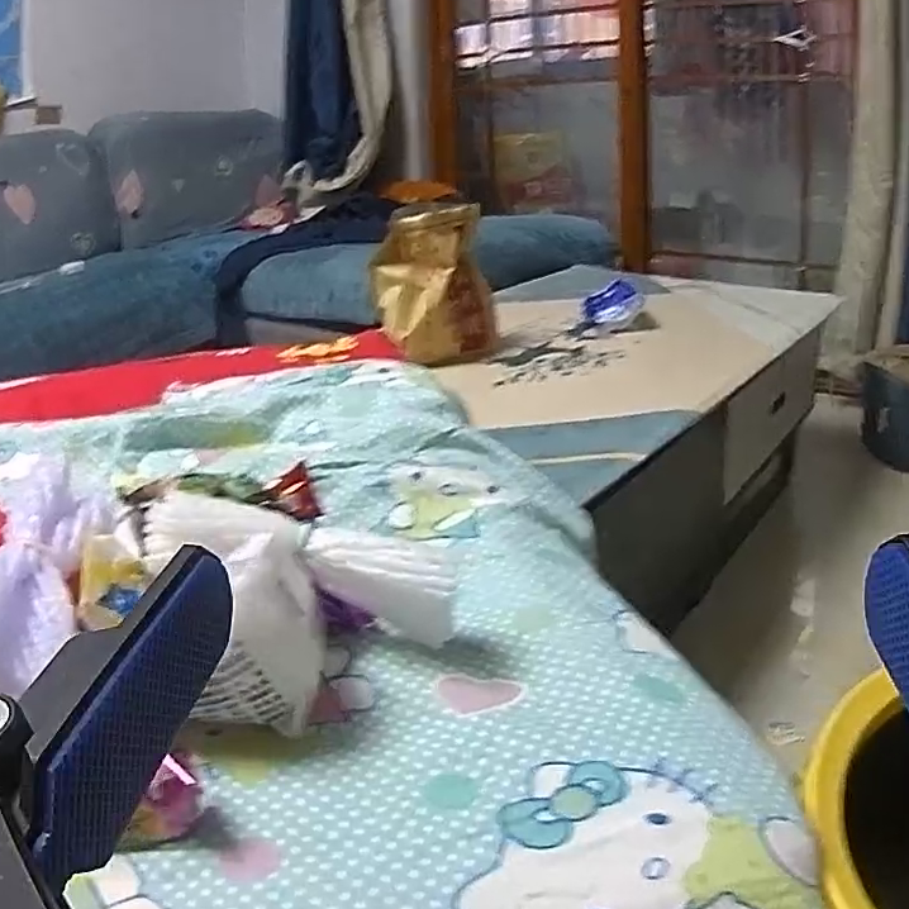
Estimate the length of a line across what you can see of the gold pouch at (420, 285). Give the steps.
Physical size ≈ 17.9 cm
Edges: (373, 292), (482, 277)
Size in pixels = √((482 - 373)² + (292 - 277)²) = 110 px
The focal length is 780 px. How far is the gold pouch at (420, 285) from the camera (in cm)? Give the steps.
Depth = focal length · physical size / size in pixels = 780 · 17.9 / 110 = 126.9 cm
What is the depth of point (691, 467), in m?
1.07
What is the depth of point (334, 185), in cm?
275.1
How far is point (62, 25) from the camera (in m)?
2.60
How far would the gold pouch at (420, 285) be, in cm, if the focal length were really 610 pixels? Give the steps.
Depth = focal length · physical size / size in pixels = 610 · 17.9 / 110 = 99.3 cm
